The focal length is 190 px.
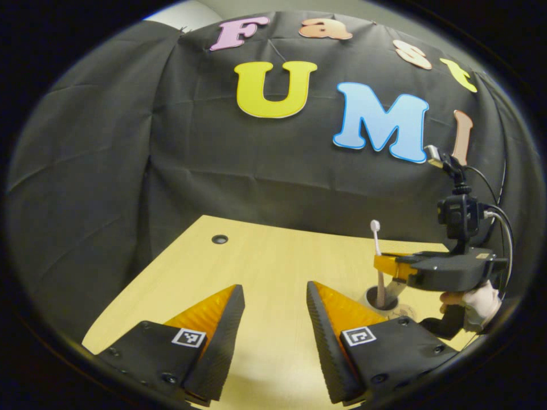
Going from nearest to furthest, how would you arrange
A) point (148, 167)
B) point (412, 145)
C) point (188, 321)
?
point (188, 321) → point (412, 145) → point (148, 167)

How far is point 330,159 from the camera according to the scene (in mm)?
663

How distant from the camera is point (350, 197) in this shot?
68.6 cm

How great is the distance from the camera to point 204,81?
0.654m

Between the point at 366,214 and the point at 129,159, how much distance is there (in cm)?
116.0

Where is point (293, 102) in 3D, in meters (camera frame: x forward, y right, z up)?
(0.629, 0.079, 0.481)

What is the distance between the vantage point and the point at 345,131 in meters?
0.618

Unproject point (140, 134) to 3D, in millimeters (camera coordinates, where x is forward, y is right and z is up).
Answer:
(698, -712, 429)

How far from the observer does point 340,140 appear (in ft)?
2.075

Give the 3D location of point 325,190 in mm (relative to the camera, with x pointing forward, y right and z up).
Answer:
(703, 210, 67)

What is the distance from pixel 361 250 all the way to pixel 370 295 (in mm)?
282

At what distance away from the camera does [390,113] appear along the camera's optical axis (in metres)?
0.537

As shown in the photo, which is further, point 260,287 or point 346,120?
point 346,120

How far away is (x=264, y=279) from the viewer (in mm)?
417

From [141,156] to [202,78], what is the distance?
0.565 meters

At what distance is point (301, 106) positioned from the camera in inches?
24.75

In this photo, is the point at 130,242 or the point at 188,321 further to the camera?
the point at 130,242

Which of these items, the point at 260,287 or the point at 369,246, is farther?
the point at 369,246

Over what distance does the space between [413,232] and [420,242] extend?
0.304ft

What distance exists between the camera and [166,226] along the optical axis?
90.4cm

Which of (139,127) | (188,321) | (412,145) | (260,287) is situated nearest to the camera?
(188,321)

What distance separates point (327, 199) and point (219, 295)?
65.6 cm

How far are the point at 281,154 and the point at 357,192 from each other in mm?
354
